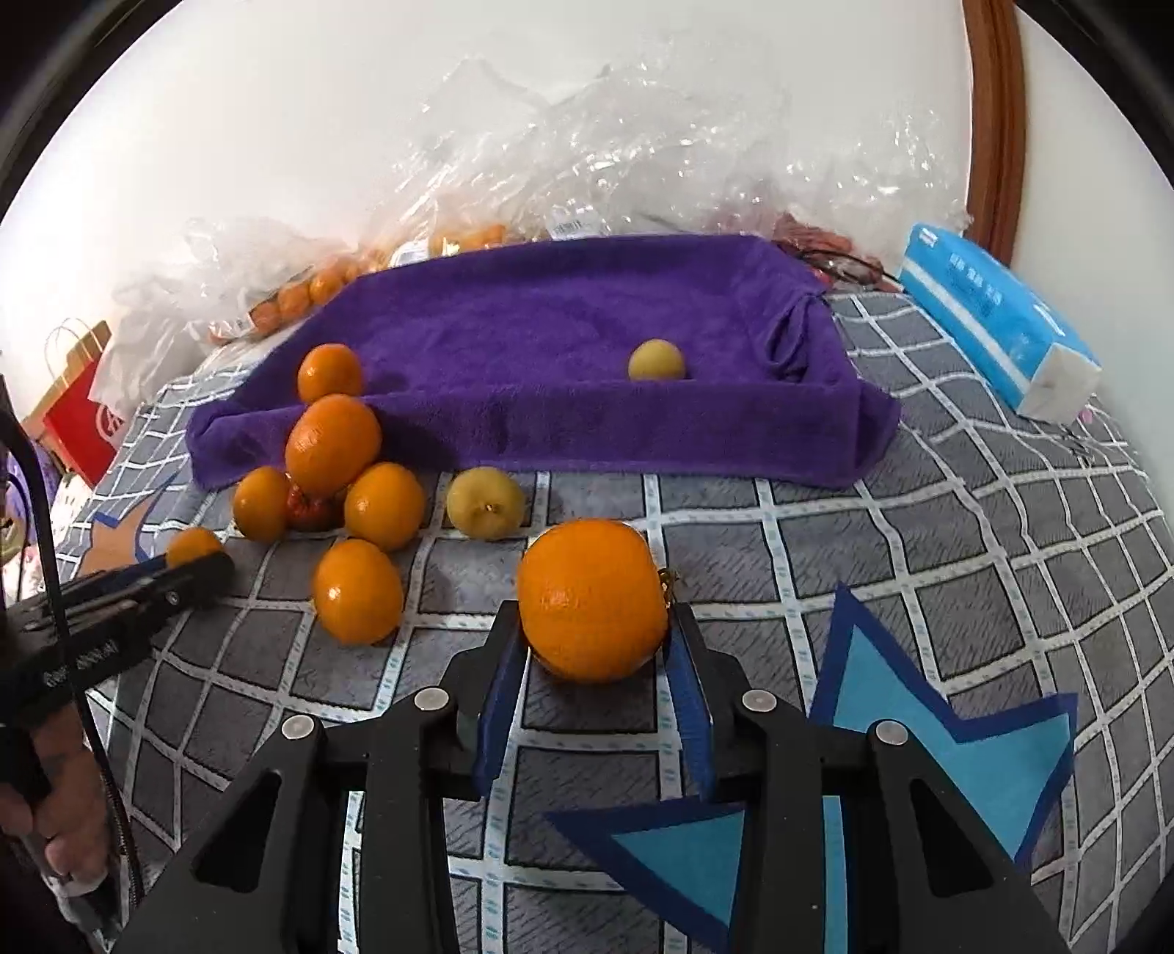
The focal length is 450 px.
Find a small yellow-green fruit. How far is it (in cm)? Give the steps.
Location: (658, 359)
Edge pixels: (629, 360), (684, 359)
Apparent size = √((684 - 629)² + (360 - 359)²) = 55 px
Real size ≈ 2.5 cm
Depth = focal length × real size / apparent size = 450 × 2.5 / 55 = 20.5 cm
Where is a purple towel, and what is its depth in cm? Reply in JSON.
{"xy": [495, 356], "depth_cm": 24.3}
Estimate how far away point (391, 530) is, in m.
0.149
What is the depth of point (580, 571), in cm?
10.1
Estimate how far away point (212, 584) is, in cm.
13.6
